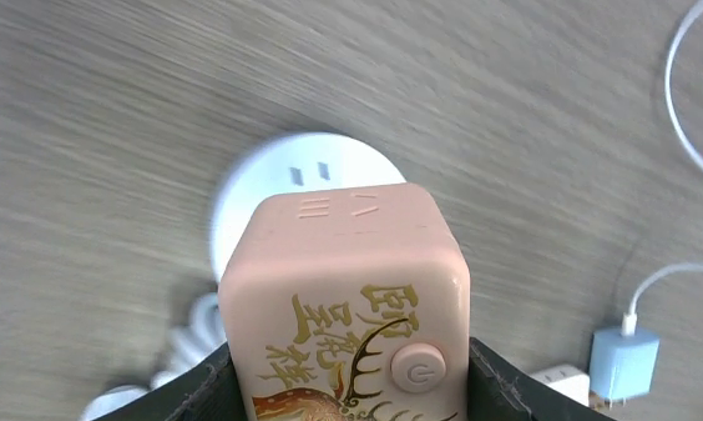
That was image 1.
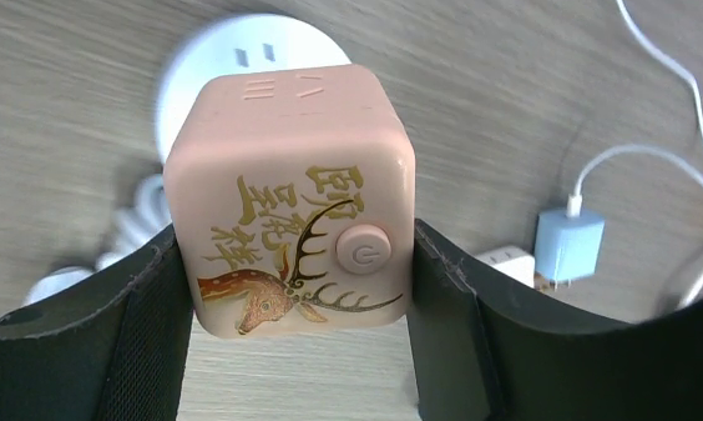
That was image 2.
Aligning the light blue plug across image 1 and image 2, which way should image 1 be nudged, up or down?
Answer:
up
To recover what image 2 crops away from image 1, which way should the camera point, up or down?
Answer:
up
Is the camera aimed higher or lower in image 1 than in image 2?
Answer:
higher
